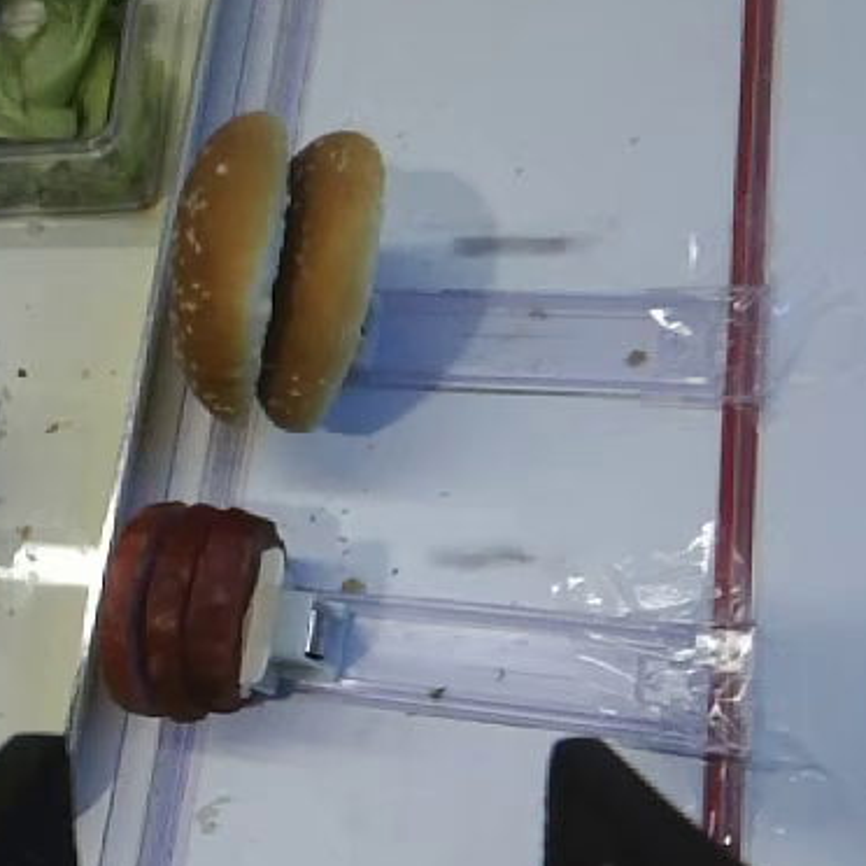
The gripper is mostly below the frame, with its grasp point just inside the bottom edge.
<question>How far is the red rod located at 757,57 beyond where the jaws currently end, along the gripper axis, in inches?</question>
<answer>12.6 inches ahead.</answer>
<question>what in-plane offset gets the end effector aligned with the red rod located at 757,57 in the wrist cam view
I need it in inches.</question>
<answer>6.1 inches to the right and 2.9 inches up, then it's aligned.</answer>
